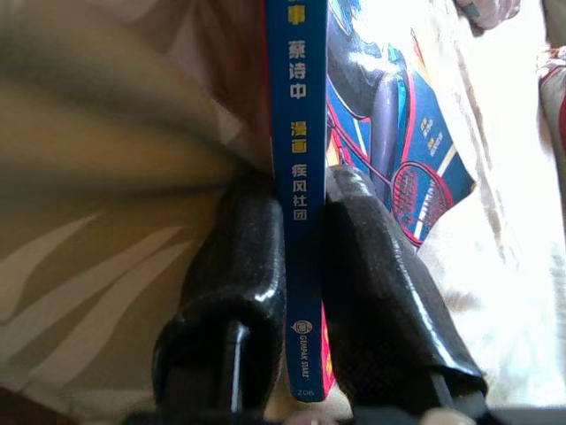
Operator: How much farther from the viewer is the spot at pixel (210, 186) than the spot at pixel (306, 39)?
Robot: Roughly 2.2 cm farther from the camera.
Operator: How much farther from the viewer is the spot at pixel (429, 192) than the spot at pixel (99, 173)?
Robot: Roughly 9.0 cm farther from the camera.
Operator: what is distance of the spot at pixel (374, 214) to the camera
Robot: 6.9 cm from the camera.
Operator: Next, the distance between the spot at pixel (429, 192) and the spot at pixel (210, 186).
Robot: Just about 11.5 cm.
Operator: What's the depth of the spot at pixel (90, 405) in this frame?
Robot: Depth: 7.6 cm.
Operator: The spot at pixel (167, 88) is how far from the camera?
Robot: 7.3 cm from the camera.
